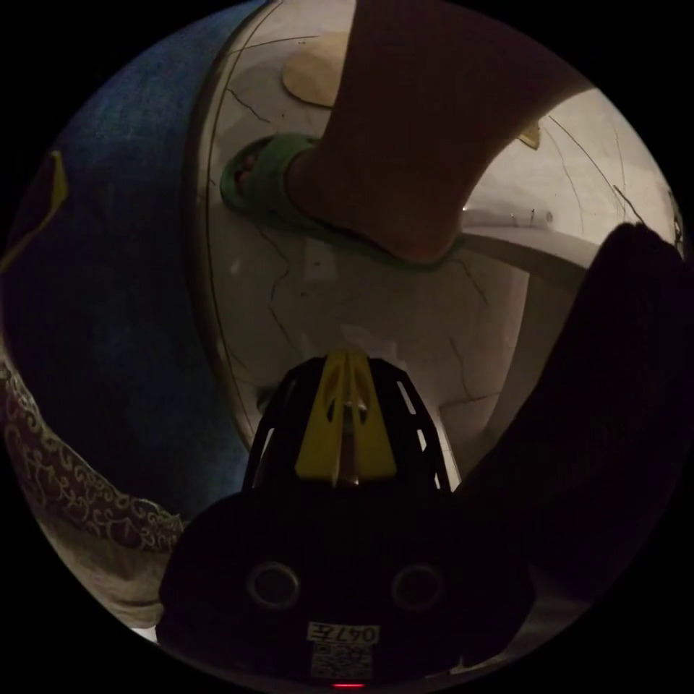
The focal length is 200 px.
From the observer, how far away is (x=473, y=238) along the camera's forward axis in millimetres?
182
